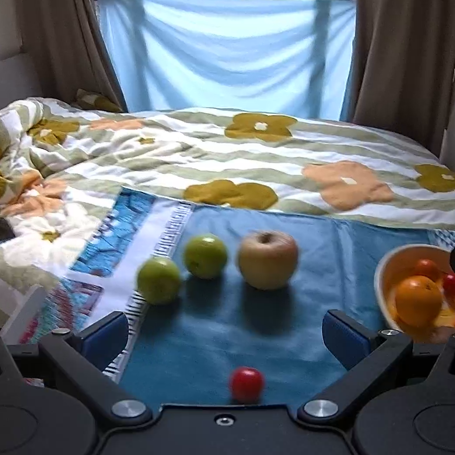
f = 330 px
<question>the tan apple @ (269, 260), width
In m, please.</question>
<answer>0.070 metres.</answer>
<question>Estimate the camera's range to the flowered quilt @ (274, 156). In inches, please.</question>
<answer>42.2 inches.</answer>
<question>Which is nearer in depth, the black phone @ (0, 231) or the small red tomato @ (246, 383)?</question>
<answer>The small red tomato.</answer>
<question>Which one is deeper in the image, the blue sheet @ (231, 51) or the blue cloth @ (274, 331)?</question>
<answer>The blue sheet.</answer>
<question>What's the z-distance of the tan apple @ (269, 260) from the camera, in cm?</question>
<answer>35.9 centimetres.</answer>
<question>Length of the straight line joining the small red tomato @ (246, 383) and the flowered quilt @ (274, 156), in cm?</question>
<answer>91.0 centimetres.</answer>
